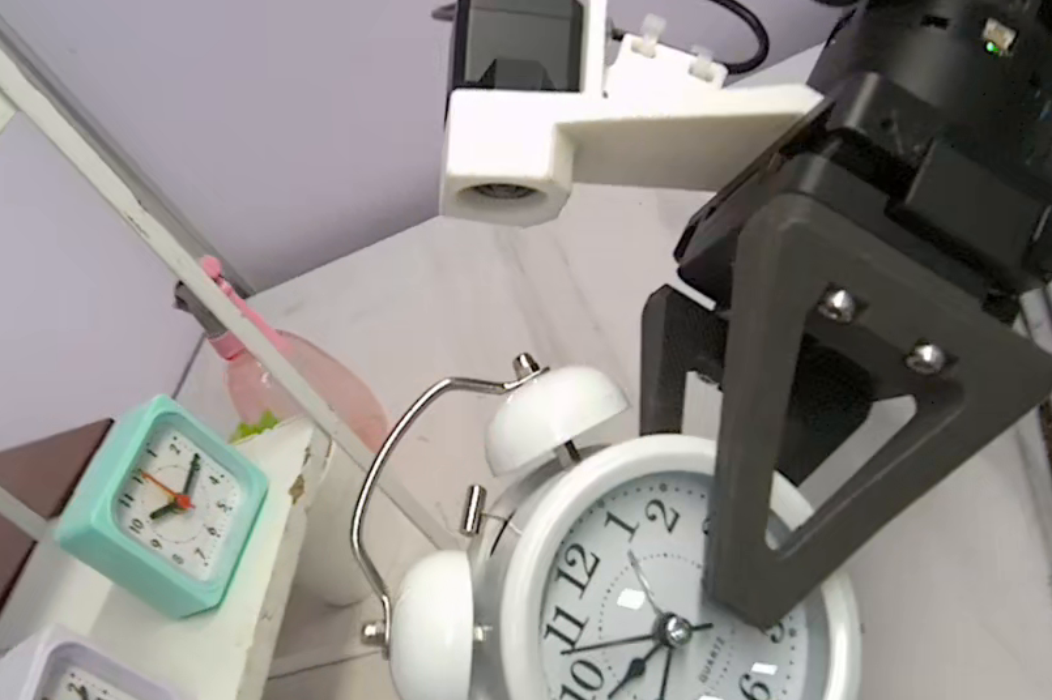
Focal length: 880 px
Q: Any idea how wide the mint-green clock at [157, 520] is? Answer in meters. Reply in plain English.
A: The width across the mint-green clock at [157, 520] works out to 0.065 meters.
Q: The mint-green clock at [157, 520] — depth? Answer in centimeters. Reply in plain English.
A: The range from the camera to the mint-green clock at [157, 520] is 33.3 centimeters.
